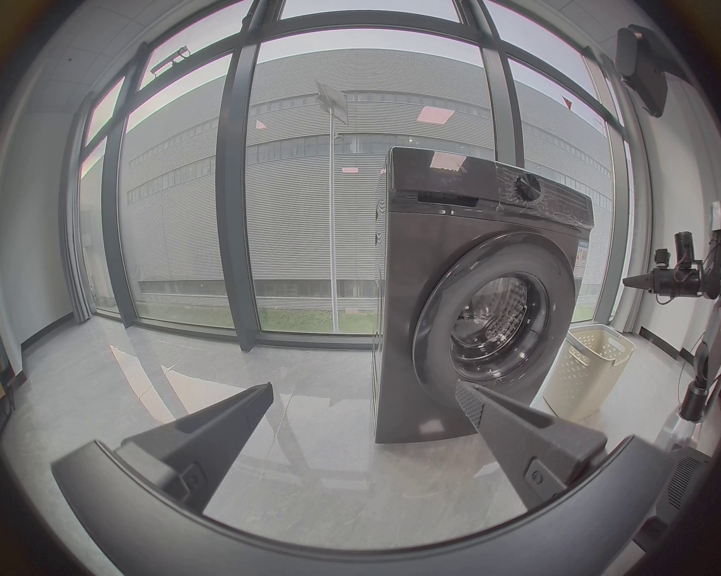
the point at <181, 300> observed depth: 44 inches
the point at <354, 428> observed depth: 24 inches
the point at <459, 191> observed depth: 12 inches
